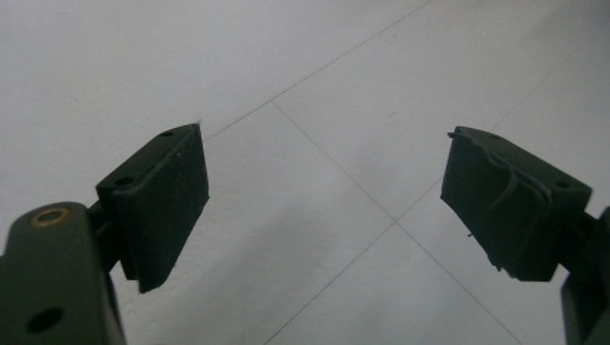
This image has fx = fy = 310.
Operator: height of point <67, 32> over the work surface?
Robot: About 0mm
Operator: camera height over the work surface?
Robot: About 133mm
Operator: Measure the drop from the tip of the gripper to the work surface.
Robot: About 41mm
